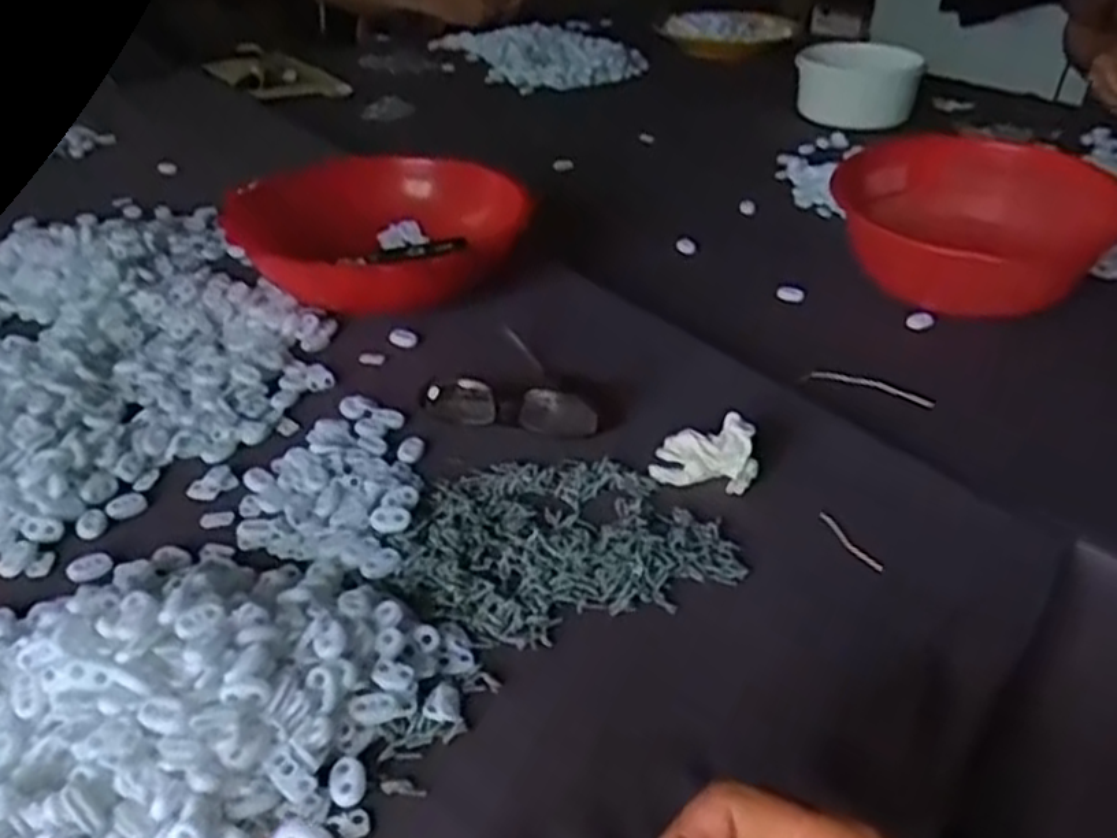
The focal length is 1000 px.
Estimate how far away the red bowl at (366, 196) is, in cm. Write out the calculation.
Edge pixels: (219, 220), (528, 220)
True size ≈ 25.1 cm
Size in pixels = 528 - 219 = 309 px
Depth = focal length * true size / size in pixels = 1000 * 25.1 / 309 = 81.2 cm
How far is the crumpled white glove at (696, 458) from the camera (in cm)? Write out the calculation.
Edge pixels: (647, 468), (759, 468)
True size ≈ 6.8 cm
Size in pixels = 759 - 647 = 112 px
Depth = focal length * true size / size in pixels = 1000 * 6.8 / 112 = 60.7 cm
